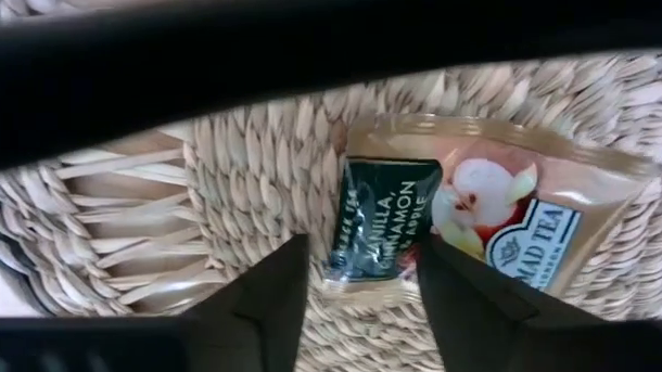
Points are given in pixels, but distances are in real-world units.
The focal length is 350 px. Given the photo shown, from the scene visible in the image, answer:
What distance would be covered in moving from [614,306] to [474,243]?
2.59 inches

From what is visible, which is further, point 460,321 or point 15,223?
point 15,223

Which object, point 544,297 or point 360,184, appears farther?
point 360,184

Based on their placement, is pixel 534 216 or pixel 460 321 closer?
pixel 460 321

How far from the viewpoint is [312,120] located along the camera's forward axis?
0.289ft

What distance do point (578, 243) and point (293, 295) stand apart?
3.47 inches

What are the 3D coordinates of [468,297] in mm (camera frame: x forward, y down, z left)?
(73, 23, -29)

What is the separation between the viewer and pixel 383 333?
0.127 metres

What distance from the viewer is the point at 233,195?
0.098m

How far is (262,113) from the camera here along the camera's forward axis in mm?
87

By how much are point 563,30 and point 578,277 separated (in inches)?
3.16

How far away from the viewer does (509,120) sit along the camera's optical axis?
0.291ft

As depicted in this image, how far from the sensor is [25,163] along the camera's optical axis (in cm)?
9.1

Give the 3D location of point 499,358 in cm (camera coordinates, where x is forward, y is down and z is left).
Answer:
(6.2, 3.1, -3.0)

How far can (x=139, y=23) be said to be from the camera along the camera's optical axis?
3.03 inches

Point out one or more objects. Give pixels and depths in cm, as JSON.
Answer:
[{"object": "tea sachet", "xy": [473, 213], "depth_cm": 10.0}]

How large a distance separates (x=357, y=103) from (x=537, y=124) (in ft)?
0.154

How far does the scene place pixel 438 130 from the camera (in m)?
0.089
